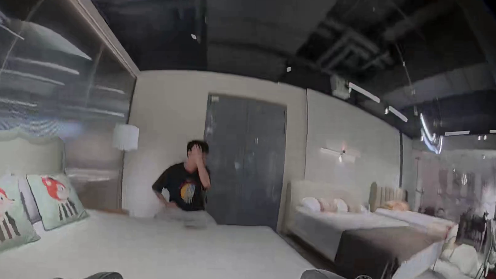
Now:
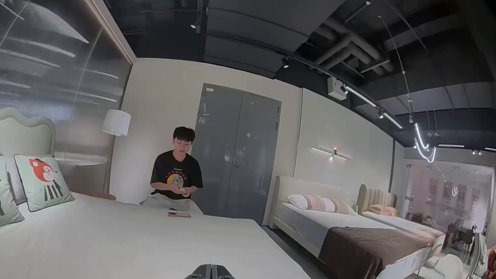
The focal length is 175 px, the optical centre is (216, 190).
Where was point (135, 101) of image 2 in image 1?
[142, 114]
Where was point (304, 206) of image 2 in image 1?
[316, 209]
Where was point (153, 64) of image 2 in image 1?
[157, 76]
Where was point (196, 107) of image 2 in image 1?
[203, 116]
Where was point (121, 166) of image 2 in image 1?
[133, 179]
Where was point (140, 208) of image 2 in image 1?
[155, 222]
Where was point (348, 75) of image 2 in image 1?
[350, 72]
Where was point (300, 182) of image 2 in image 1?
[311, 185]
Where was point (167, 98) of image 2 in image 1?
[174, 110]
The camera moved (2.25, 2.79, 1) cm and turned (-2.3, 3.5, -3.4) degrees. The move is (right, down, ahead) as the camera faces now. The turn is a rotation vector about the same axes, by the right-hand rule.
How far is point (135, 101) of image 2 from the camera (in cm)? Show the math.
Same point in image 1: (142, 114)
Lens distortion: too large to triangulate
Depth by eye ≈ 256.1 cm
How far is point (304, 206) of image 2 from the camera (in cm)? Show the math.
Same point in image 1: (316, 209)
Lens distortion: too large to triangulate
Depth by eye ≈ 248.4 cm
